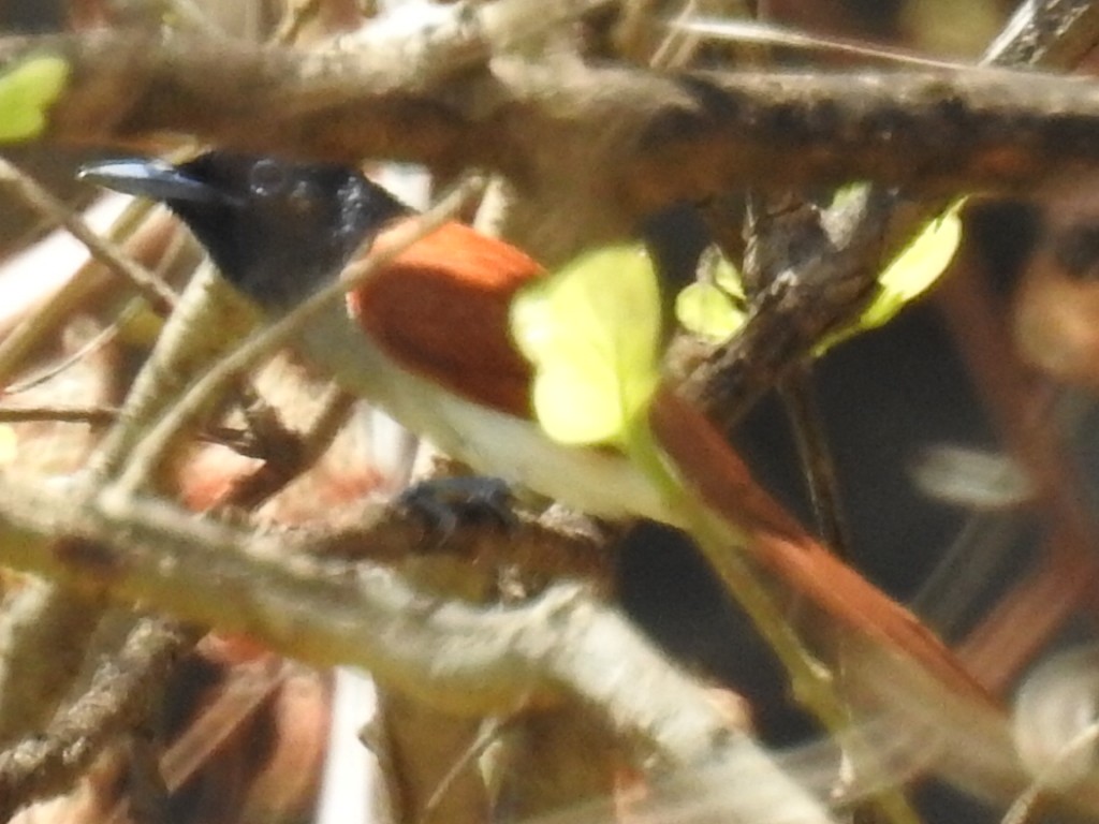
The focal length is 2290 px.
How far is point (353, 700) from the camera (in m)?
0.408
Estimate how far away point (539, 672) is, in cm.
23.0
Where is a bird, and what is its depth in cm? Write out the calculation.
Pixel: (470, 361)
Edge pixels: (94, 163), (985, 696)
Size in pixels = √((985 − 94)² + (696 − 163)²) = 1038 px
Real size ≈ 17.8 cm
Distance from the camera = focal length × real size ÷ size in pixels = 2290 × 17.8 ÷ 1038 = 39.3 cm
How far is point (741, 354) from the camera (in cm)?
36.4
